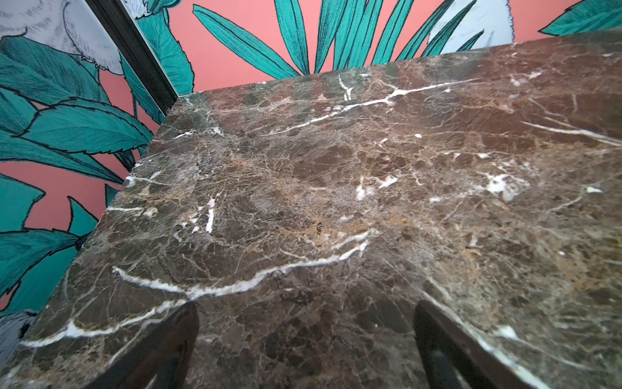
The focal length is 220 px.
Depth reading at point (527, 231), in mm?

approx. 164 millimetres

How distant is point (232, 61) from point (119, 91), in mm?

approx. 175 millimetres

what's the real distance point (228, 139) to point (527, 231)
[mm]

approx. 314 millimetres

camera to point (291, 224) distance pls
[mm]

approx. 199 millimetres

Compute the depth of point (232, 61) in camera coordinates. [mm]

approx. 377 millimetres

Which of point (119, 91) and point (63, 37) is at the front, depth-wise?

point (63, 37)

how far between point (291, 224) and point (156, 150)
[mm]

approx. 236 millimetres

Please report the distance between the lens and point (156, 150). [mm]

approx. 304 millimetres

